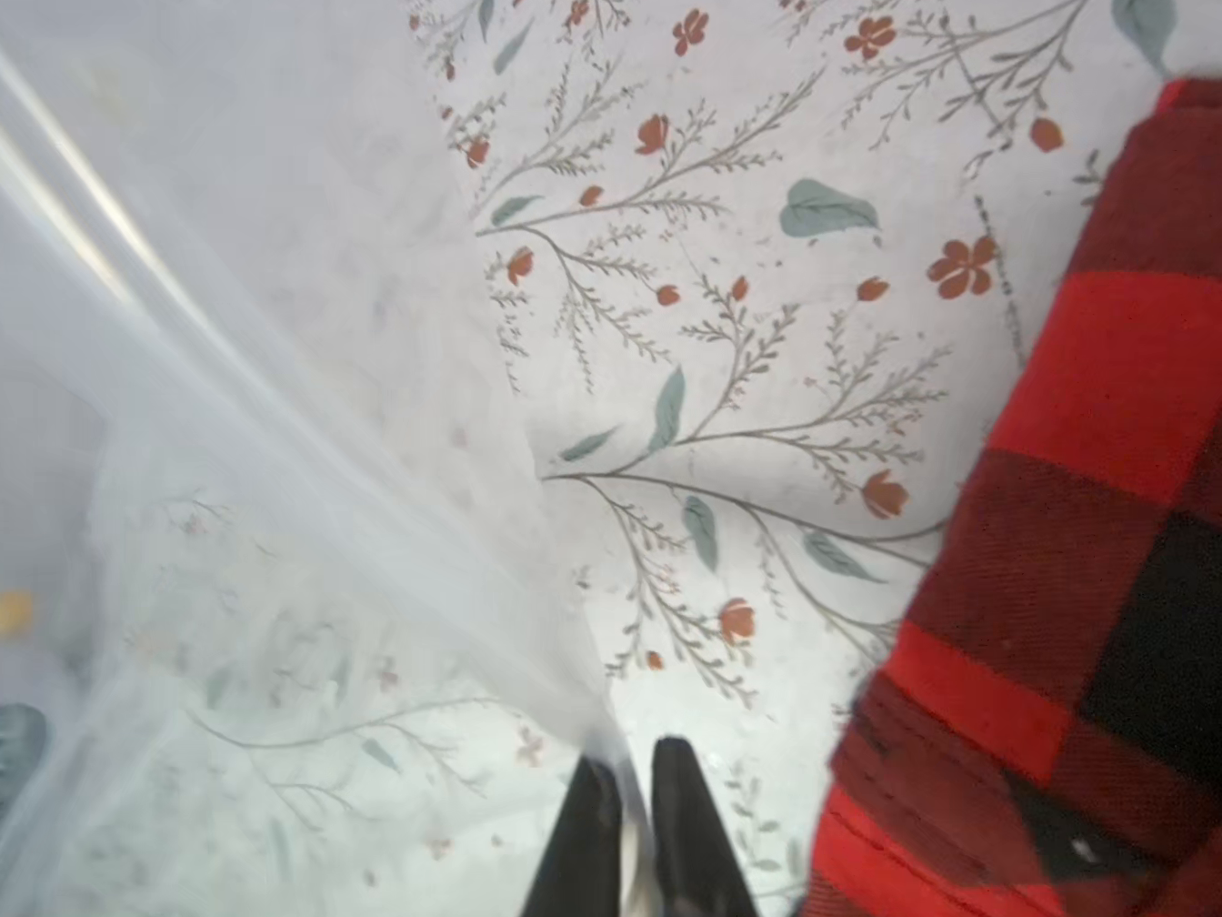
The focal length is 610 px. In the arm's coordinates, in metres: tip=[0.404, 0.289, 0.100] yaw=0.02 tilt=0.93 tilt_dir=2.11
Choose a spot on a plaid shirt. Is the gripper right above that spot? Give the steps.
Plaid shirt: pixel (1174, 763)
Where the gripper would land: (817, 720)
Error right in the image ≈ 0.071 m
Error up in the image ≈ 0.000 m
Image right, in the arm's axes = (cos(yaw), sin(yaw)) = (cos(0.02), sin(0.02)) = (1.000, 0.020)
Image up, in the arm's axes = (-sin(yaw), cos(yaw)) = (-0.020, 1.000)
Move = error right × image right + error up × image up = 0.071 × (1.000, 0.020) + 0.000 × (-0.020, 1.000) = (0.071, 0.001) m
Goal = tip + move = (0.404, 0.289) + (0.071, 0.001) = (0.475, 0.290) m
Distance to move = √(0.071² + 0.001²) = 0.071 m
Lined up (within 0.02 m)? 0.071 ≥ 0.02, so no
